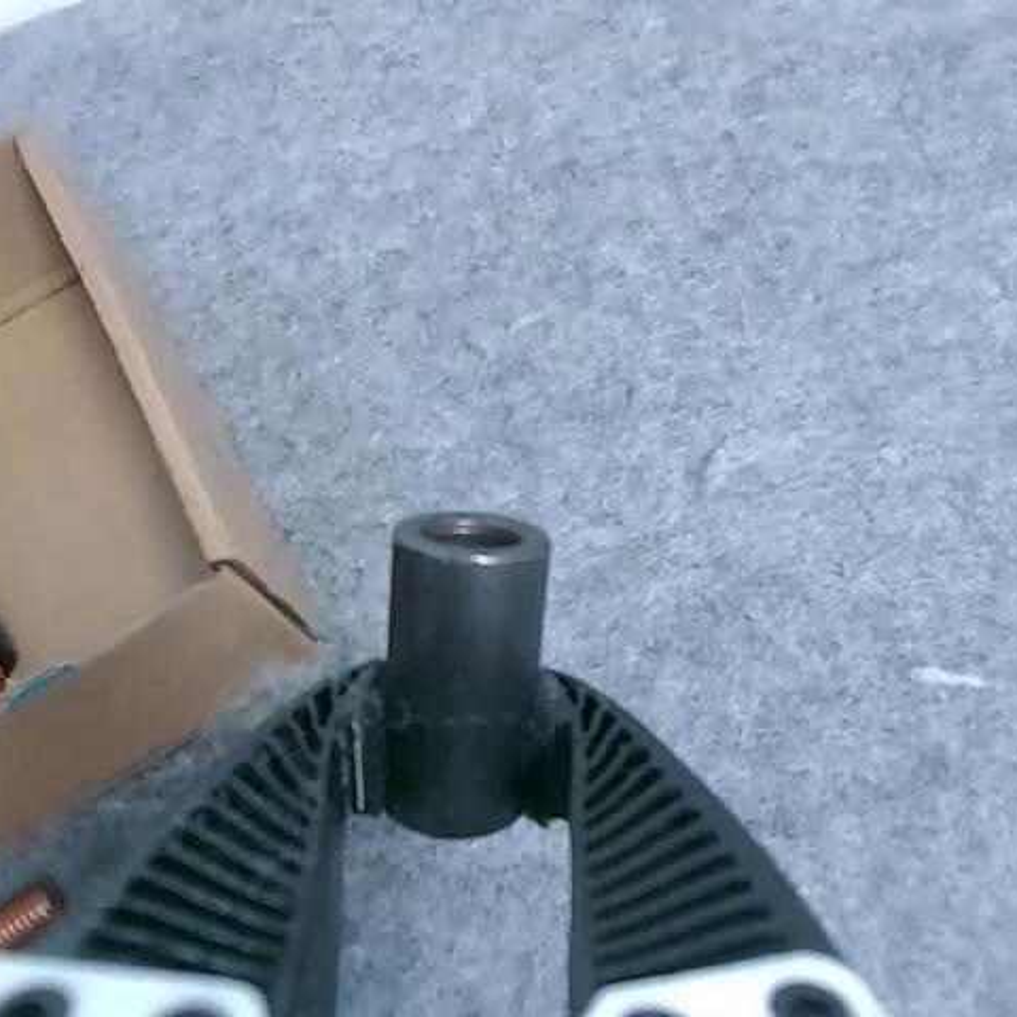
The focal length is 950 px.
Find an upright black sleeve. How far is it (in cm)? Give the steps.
Pixel: (469, 634)
Endpoints: (451, 838), (473, 514)
Size in the image = √((473 − 451)² + (838 − 514)²) = 325 px
Actual size ≈ 3.9 cm
Depth = focal length × actual size / size in the image = 950 × 3.9 / 325 = 11.4 cm
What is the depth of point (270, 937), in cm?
8.3
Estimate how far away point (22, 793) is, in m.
0.198
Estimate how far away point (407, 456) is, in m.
0.237
